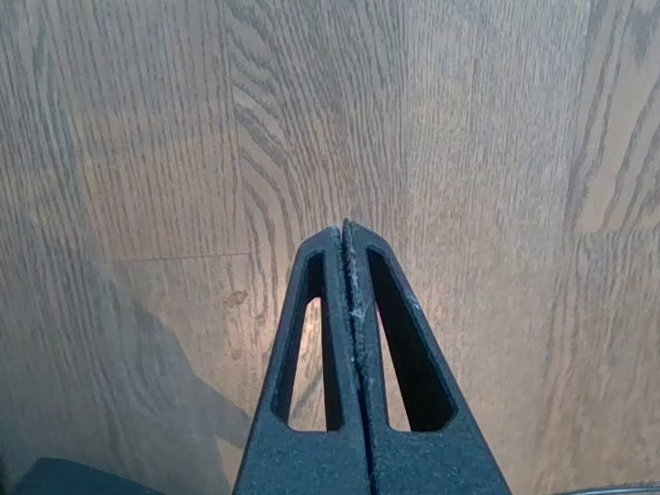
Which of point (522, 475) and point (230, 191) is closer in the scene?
point (230, 191)

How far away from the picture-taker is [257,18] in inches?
16.09

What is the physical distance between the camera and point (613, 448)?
552 mm

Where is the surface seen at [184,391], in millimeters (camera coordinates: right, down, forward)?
(-133, 131, 516)

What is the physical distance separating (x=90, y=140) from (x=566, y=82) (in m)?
0.351

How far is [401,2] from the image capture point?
0.409 m

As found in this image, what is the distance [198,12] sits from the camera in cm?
40.6

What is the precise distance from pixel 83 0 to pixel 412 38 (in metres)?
0.229

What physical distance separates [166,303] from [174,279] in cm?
2.4

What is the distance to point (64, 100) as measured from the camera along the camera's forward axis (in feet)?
1.385

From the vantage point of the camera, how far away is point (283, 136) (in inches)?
17.26

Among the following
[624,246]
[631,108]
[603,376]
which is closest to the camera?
[631,108]

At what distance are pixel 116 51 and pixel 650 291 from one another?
46.0 centimetres

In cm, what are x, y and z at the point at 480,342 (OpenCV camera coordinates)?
(12.7, 8.2, 50.5)

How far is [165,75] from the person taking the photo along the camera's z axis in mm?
419

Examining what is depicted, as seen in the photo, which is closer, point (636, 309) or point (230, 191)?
point (230, 191)

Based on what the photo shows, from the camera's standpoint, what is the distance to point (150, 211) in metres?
0.455

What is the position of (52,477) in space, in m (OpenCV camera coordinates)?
(-0.238, 0.197, 0.477)

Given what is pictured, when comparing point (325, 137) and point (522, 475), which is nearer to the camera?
point (325, 137)

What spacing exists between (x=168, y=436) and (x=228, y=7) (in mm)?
374

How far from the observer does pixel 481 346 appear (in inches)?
19.95

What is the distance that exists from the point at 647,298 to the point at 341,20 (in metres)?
0.335

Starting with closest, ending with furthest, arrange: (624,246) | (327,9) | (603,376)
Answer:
(327,9), (624,246), (603,376)
